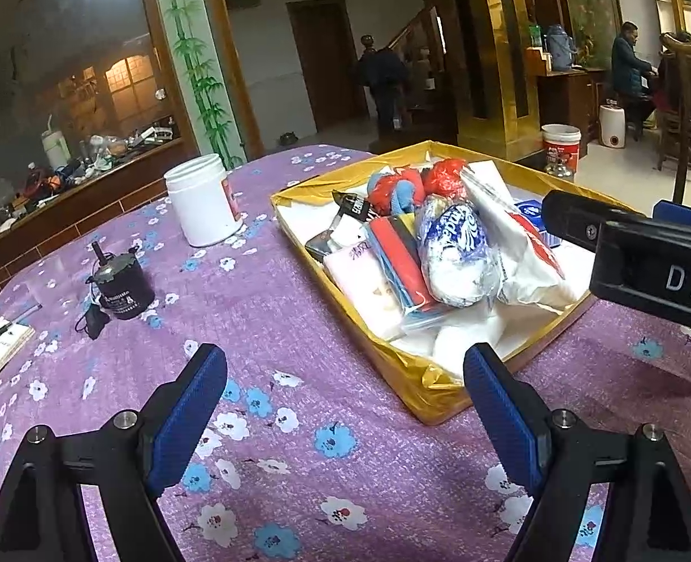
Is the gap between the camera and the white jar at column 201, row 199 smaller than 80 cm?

yes

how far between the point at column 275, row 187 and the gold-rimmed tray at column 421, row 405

50.8 cm

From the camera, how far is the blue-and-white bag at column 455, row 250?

19.2 cm

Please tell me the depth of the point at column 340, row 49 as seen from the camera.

434.8 cm

